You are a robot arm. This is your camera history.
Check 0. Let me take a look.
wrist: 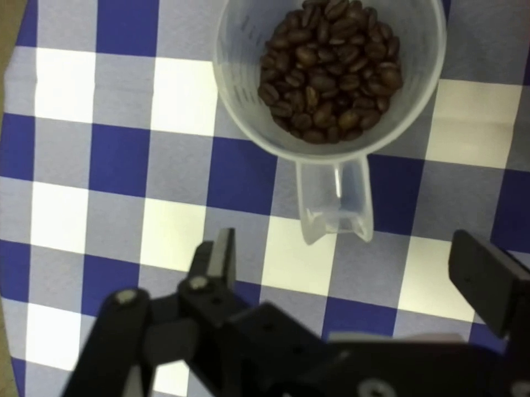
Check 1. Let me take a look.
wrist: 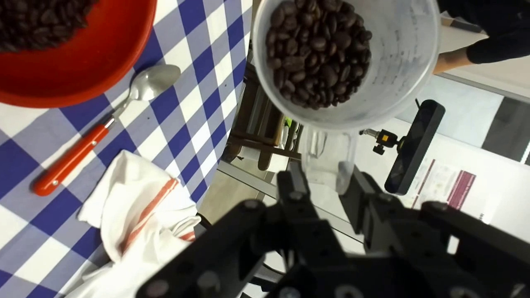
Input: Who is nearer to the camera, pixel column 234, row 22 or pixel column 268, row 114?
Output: pixel column 234, row 22
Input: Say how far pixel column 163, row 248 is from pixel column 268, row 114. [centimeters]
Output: 94.6 centimetres
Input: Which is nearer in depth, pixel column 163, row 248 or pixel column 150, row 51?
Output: pixel column 150, row 51
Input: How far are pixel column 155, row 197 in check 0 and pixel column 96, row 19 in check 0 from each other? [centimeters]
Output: 11.5 centimetres
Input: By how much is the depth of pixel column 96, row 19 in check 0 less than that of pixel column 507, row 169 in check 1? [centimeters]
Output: 256.9 centimetres
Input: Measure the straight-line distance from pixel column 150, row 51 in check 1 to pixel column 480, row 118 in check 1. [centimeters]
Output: 334.9 centimetres
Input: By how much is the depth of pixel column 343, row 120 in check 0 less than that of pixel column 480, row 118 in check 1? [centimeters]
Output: 267.9 centimetres
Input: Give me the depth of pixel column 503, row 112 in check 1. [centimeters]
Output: 277.8 centimetres
